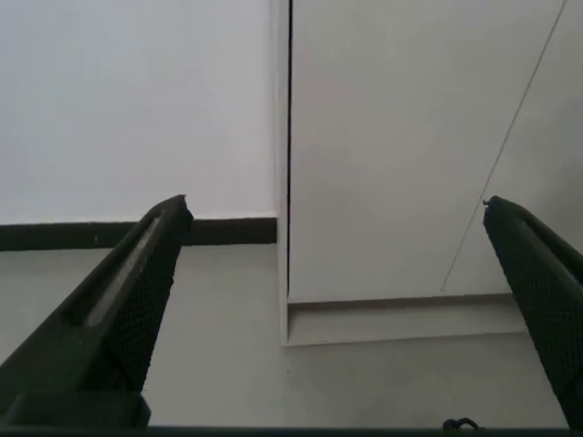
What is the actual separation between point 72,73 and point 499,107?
640 millimetres

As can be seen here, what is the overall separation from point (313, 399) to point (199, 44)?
60.7 cm

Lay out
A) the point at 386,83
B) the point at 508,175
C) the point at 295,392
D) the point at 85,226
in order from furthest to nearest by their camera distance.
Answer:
1. the point at 85,226
2. the point at 295,392
3. the point at 508,175
4. the point at 386,83

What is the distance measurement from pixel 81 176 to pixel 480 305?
0.812 m

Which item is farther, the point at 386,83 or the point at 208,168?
the point at 208,168

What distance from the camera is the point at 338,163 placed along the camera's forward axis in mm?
460

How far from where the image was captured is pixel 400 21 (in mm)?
366

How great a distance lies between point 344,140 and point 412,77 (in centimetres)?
9.5

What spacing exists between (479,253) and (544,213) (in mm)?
105

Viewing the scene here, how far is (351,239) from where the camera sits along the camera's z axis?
21.38 inches

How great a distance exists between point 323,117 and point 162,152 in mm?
429

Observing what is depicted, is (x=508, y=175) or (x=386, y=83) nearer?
(x=386, y=83)

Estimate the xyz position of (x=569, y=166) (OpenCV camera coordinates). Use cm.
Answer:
(35.6, -6.7, 49.2)

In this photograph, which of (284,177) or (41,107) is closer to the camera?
(284,177)

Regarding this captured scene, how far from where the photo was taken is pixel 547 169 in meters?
0.494

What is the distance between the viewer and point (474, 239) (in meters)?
0.567

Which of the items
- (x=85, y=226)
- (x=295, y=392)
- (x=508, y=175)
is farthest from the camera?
(x=85, y=226)

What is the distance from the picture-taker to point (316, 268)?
1.886ft

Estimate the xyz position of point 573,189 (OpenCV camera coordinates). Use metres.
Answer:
(0.381, -0.039, 0.517)

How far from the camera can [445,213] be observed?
0.527 meters

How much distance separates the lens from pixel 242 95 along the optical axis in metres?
0.691

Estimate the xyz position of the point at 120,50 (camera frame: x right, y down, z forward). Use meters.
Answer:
(-0.271, -0.268, 0.640)

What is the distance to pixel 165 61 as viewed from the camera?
653 mm
